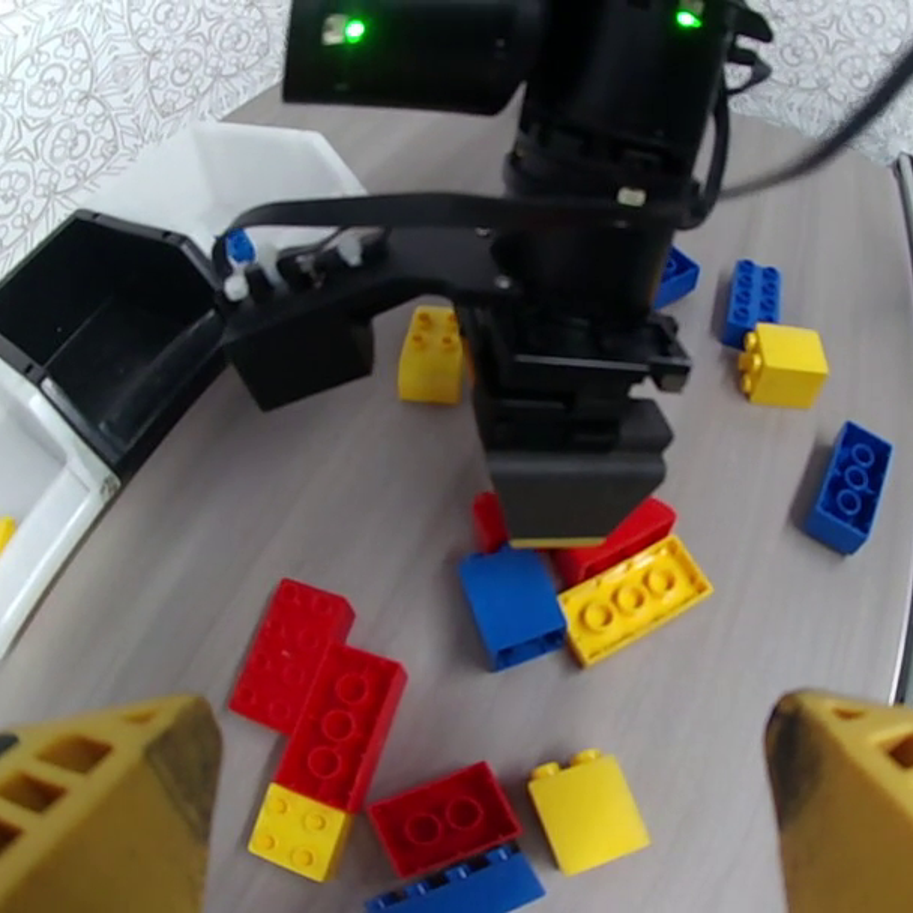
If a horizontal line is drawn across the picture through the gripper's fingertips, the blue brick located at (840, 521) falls above it.
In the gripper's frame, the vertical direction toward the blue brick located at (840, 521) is down.
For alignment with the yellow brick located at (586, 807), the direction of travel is right.
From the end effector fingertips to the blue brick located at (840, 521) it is 232 millimetres.
